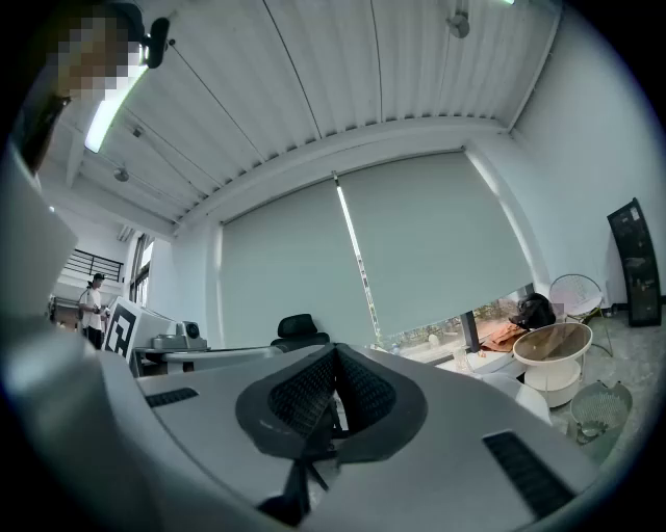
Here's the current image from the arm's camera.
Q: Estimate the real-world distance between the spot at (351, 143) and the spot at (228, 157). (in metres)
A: 1.49 m
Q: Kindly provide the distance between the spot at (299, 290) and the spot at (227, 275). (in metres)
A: 1.06 m
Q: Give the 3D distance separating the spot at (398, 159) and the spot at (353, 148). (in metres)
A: 0.57 m
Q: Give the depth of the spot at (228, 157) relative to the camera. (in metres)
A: 1.46 m
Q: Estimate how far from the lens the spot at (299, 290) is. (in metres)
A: 1.49 m
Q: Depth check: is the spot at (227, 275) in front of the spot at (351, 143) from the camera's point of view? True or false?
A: false
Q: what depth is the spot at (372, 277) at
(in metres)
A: 1.37 m
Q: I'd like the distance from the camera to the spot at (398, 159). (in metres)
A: 1.61 m
